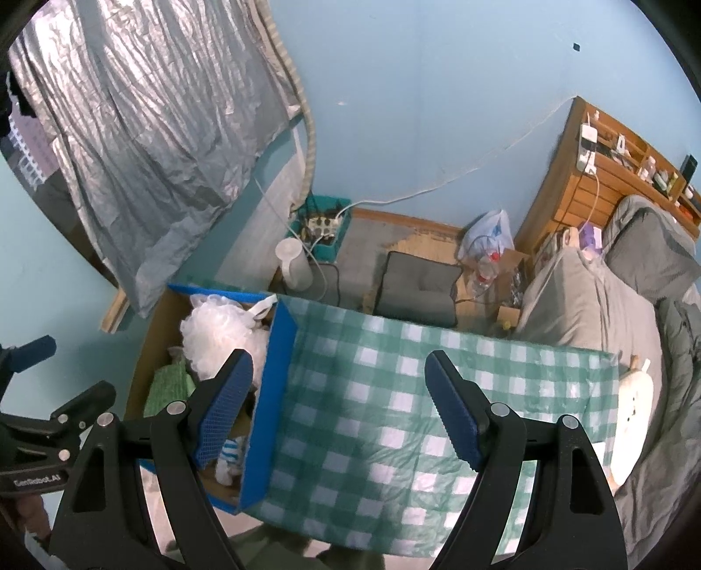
Find the depth of the power strip @ (324, 228). A rough figure will do. Reply in plain English. In camera coordinates, the power strip @ (324, 228) has a depth of 138 cm.
In terms of depth, which comes first from the camera: the green checked cloth @ (394, 416) or the white cylinder @ (293, 262)? Reply in plain English. Looking at the green checked cloth @ (394, 416) and the white cylinder @ (293, 262), what sits nearer the lens is the green checked cloth.
please estimate depth for the point at (504, 364)
A rough figure will do. Reply in plain English. From the viewpoint of this photo, the point at (504, 364) is 38 cm away.
I need to know which of the point at (323, 168) and the dark cushion @ (416, 285) is farther from the camera. Reply in plain English. Of the point at (323, 168) and the dark cushion @ (416, 285), the camera is farther from the point at (323, 168).
Figure out the depth difference between the point at (522, 282) and the closer point at (322, 340)
A rough figure will do. Reply in plain English. Along the depth axis, the point at (522, 282) lies beyond the point at (322, 340) by 58 cm.
Depth of the point at (204, 73) from the viewer? A rough figure will do. Reply in plain English. The camera is separated from the point at (204, 73) by 51 cm.
Give me the range from the camera to the point at (123, 326). A rough figure will do. Reply in plain English. The z-distance from the camera to the point at (123, 326) is 52 cm.
